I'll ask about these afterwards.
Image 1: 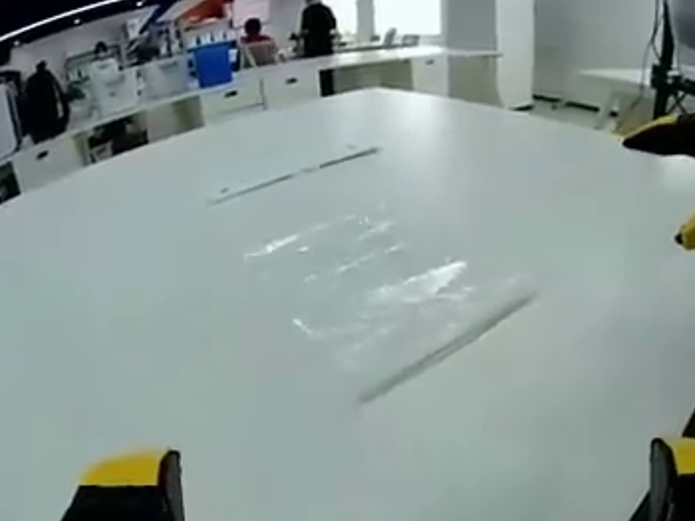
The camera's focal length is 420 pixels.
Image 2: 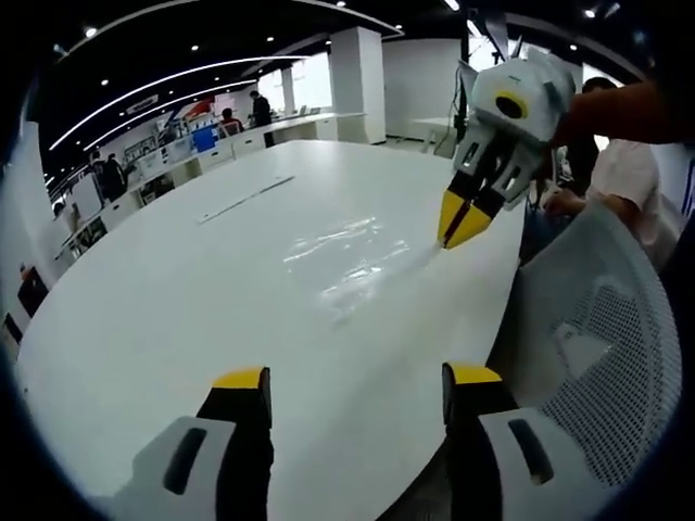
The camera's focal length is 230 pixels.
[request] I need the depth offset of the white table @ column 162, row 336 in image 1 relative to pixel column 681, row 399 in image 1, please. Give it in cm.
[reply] Roughly 13.1cm farther from the camera.
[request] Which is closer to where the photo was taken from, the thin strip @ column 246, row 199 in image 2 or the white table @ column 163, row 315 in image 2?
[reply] It's the white table.
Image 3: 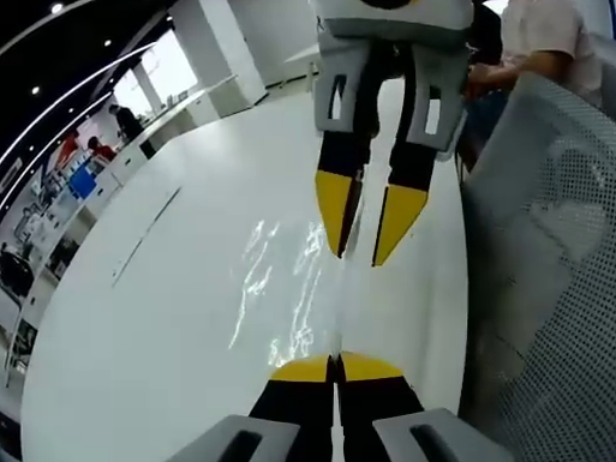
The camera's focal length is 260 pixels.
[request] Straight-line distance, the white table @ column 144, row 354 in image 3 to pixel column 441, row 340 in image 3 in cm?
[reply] Around 34.8cm.
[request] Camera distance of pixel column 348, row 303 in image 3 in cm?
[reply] Maybe 22.2cm.
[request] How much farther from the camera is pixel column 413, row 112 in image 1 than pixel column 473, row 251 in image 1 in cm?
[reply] That's about 59.1cm.
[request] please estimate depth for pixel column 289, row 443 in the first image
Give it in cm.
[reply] 22.8cm.
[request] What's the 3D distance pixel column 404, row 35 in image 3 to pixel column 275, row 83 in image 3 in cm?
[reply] Straight line: 527.7cm.
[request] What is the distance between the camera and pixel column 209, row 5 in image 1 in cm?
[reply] The depth is 585.4cm.
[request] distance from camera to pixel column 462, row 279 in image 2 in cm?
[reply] Approximately 27.0cm.
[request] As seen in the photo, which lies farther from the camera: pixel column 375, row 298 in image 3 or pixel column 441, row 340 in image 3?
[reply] pixel column 375, row 298 in image 3
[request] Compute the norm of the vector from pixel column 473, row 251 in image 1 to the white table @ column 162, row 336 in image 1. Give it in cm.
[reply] It's about 29.2cm.
